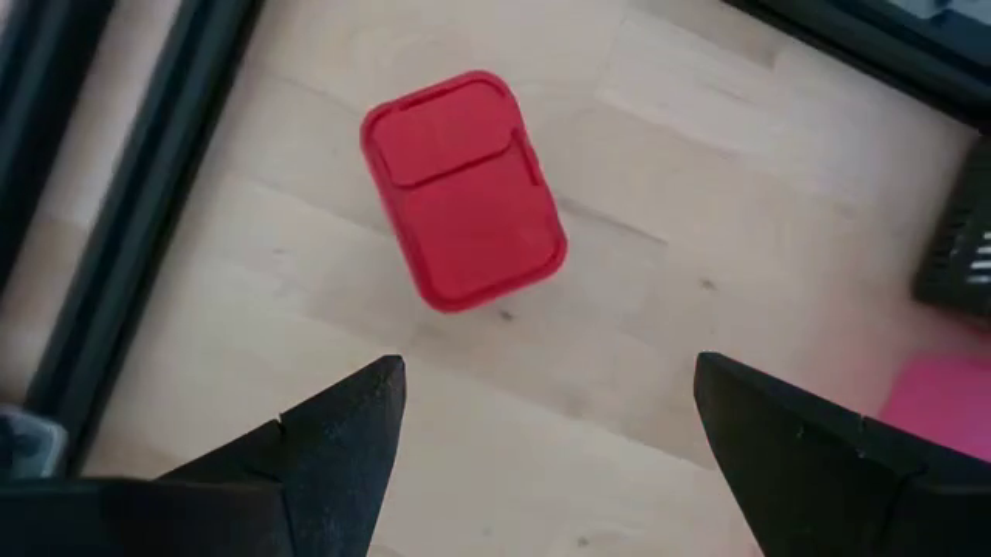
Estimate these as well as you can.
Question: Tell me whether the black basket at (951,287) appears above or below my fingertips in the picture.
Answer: above

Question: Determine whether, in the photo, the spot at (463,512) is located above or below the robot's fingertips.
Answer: below

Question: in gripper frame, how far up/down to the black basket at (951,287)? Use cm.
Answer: down by 2.6 cm

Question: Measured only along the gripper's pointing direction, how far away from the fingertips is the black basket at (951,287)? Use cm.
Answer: 12.5 cm

